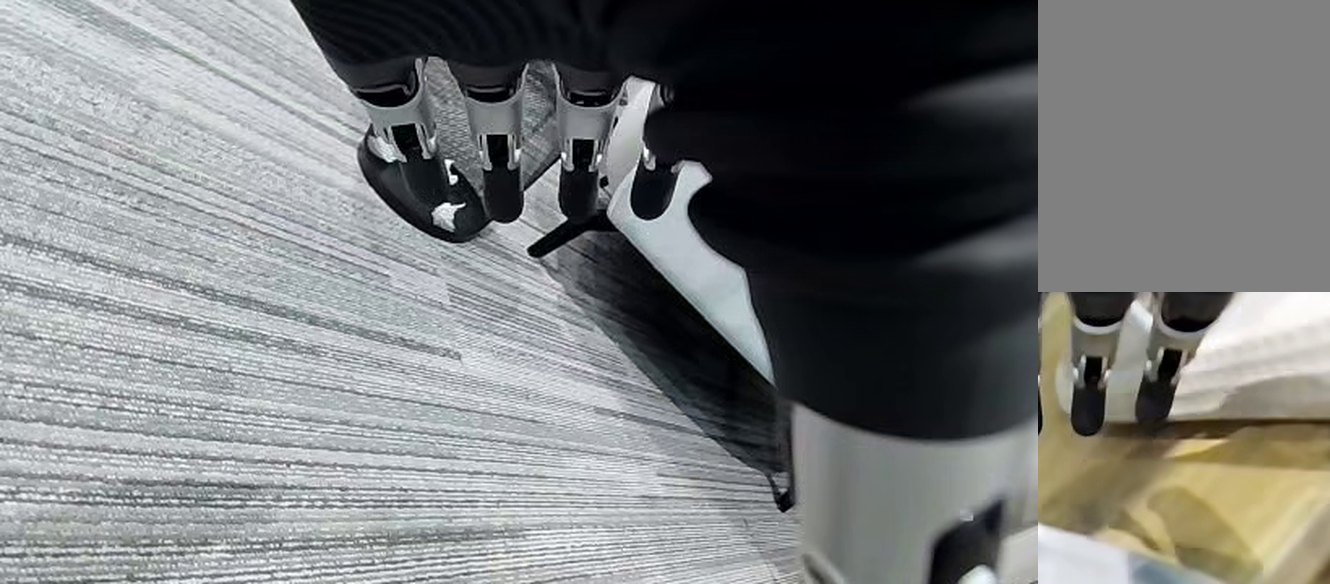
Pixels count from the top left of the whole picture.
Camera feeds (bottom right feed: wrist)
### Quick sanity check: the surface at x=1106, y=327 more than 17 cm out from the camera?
no

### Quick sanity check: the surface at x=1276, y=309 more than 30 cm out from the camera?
no

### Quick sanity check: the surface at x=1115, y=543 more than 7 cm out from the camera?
yes

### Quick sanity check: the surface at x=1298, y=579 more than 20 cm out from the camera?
no

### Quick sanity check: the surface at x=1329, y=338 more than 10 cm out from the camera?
yes

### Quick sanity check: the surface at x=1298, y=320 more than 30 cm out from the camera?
no

